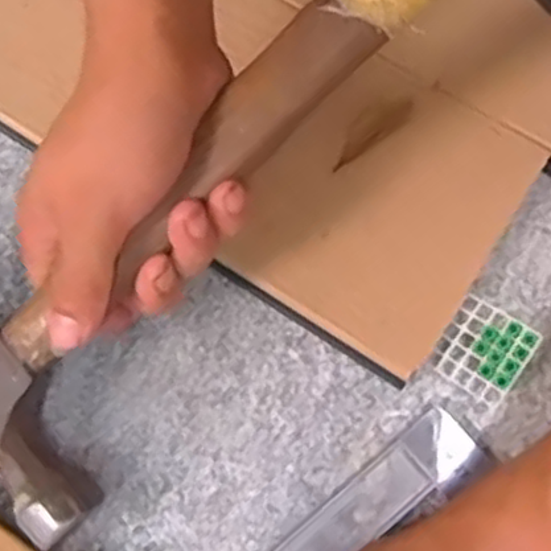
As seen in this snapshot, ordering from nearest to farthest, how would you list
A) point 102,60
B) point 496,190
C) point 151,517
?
1. point 102,60
2. point 151,517
3. point 496,190

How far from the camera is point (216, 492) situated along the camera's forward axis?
397mm

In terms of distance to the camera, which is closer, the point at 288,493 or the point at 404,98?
the point at 288,493

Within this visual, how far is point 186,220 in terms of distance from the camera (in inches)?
13.46

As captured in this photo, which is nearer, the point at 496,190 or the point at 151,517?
the point at 151,517

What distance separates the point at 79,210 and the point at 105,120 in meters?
0.036

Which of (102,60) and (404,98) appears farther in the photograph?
(404,98)

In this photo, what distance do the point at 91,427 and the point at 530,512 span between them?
0.195 meters

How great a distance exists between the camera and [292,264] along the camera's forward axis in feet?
1.373

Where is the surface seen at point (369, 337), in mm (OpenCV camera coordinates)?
(44, 29, 409)

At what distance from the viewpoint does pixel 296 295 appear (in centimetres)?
41.5

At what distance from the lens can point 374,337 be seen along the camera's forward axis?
40.9cm

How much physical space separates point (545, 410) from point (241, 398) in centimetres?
14.6

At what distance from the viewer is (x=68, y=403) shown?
40.5 centimetres

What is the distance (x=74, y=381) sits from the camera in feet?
1.342

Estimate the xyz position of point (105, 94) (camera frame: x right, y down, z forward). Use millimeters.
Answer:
(-66, -70, 326)

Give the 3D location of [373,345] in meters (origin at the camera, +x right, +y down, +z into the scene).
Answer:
(0.045, 0.033, 0.408)

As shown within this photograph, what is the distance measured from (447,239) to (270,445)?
0.131 metres

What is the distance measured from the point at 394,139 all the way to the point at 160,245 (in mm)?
145

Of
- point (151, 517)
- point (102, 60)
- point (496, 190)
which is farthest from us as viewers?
point (496, 190)

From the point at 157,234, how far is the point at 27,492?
0.122 m

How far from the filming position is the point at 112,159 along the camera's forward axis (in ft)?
1.066

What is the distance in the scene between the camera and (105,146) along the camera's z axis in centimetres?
32.4
